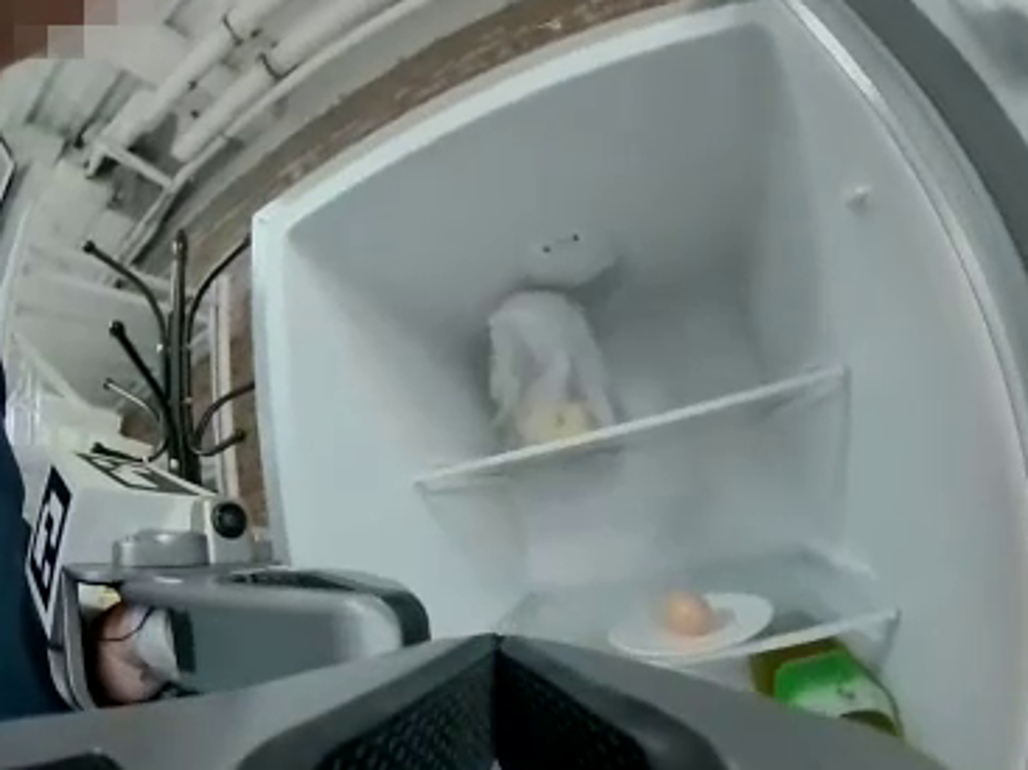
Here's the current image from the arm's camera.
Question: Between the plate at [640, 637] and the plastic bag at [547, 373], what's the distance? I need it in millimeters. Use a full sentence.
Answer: Measured point to point, the plate at [640, 637] and the plastic bag at [547, 373] are 293 mm apart.

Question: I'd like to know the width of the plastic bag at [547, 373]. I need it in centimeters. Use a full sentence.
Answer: The real width of the plastic bag at [547, 373] is roughly 13.1 cm.

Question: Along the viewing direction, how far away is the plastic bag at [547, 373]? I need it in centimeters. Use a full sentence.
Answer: From the viewpoint of this photo, the plastic bag at [547, 373] is 47.7 cm away.

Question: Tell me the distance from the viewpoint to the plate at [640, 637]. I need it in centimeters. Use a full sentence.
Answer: The plate at [640, 637] has a depth from the camera of 36.0 cm.

